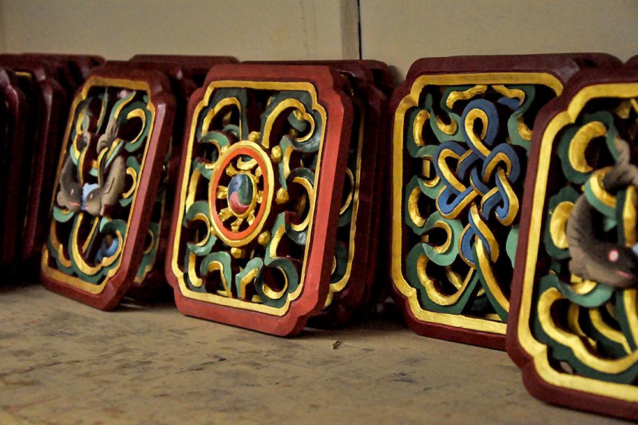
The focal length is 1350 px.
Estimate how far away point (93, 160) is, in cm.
140.8
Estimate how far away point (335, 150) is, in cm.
121.7
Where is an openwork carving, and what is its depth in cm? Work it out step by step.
Pixel: (263, 196)
Opposite edges: (245, 326), (280, 66)
Span in pixels = sqrt((280 - 245)^2 + (326 - 66)^2) = 262 px
True span ≈ 24.8 cm
Depth = focal length * true span / span in pixels = 1350 * 24.8 / 262 = 127.8 cm
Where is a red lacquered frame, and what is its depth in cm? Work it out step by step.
Pixel: (321, 211)
Opposite edges: (259, 330), (305, 66)
Span in pixels = sqrt((305 - 259)^2 + (330 - 66)^2) = 268 px
True span ≈ 24.3 cm
Depth = focal length * true span / span in pixels = 1350 * 24.3 / 268 = 122.4 cm
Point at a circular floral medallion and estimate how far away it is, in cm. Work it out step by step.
Pixel: (240, 192)
Opposite edges: (234, 246), (248, 140)
Span in pixels = sqrt((248 - 234)^2 + (246 - 140)^2) = 107 px
True span ≈ 10.2 cm
Depth = focal length * true span / span in pixels = 1350 * 10.2 / 107 = 128.7 cm
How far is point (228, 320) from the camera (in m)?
1.28
